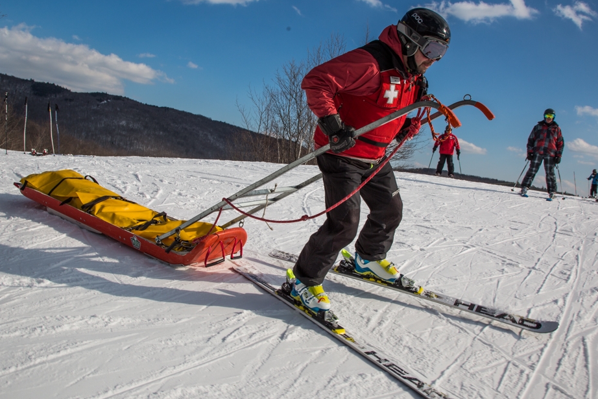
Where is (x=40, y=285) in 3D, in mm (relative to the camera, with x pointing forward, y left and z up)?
(2702, 1781, -592)

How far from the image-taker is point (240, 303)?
2.72 metres

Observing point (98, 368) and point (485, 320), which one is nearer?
point (98, 368)

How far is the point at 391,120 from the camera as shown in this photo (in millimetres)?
2446

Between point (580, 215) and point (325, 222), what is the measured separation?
21.5 ft

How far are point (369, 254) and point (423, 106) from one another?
127 centimetres

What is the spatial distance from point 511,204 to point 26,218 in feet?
25.8

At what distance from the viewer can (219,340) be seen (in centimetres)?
220

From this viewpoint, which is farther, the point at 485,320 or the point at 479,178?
the point at 479,178

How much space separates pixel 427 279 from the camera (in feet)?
11.5

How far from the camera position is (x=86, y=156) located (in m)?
9.89

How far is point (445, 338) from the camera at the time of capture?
2463 millimetres

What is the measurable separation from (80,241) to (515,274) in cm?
420

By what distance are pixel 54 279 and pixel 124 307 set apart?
0.74 metres

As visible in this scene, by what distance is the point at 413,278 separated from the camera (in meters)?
3.53

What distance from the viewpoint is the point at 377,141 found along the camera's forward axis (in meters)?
2.62

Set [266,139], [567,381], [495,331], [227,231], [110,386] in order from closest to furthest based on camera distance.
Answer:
[110,386]
[567,381]
[495,331]
[227,231]
[266,139]

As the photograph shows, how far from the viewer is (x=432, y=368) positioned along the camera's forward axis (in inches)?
83.7

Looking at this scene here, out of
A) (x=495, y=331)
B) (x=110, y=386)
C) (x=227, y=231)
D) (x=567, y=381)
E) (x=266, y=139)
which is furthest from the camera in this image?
(x=266, y=139)

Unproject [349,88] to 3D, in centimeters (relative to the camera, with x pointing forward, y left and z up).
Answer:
(238, -31, 69)

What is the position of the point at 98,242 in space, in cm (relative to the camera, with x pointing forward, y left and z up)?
(364, 187, -40)

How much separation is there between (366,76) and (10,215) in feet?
13.0

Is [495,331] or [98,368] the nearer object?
[98,368]
